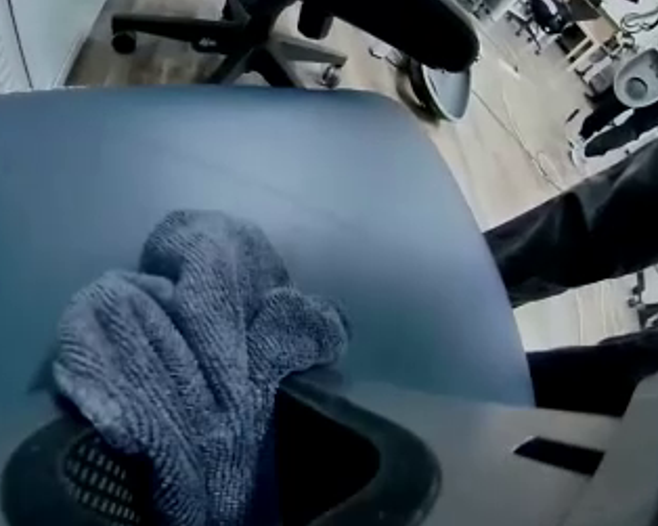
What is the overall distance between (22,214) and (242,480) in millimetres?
121

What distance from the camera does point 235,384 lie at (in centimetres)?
8.1

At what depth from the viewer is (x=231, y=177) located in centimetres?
13.8

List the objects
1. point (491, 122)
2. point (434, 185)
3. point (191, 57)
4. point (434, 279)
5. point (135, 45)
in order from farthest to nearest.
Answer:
point (491, 122)
point (191, 57)
point (135, 45)
point (434, 185)
point (434, 279)

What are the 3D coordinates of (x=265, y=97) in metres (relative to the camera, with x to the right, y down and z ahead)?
(-0.032, -0.096, 0.167)

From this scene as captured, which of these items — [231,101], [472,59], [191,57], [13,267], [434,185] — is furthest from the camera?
[191,57]

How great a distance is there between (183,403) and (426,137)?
0.796ft

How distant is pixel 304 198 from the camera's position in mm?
158

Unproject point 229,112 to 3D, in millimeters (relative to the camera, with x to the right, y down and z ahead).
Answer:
(-49, -80, 149)

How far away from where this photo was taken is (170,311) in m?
0.07

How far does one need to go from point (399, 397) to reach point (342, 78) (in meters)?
0.95

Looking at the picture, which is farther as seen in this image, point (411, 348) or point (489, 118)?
point (489, 118)

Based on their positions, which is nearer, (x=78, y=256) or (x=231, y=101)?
(x=78, y=256)

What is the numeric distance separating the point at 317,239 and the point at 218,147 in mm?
66

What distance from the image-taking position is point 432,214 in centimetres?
21.2

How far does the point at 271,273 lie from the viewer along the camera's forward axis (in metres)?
0.10

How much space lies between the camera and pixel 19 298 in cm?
7.6

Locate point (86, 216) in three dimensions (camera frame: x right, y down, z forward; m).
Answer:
(-0.091, -0.016, 0.096)

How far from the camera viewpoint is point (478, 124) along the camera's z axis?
4.229 feet

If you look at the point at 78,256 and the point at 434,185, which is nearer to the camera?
the point at 78,256

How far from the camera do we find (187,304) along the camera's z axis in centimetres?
7.6

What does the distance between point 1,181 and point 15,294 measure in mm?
49

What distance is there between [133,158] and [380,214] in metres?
0.13
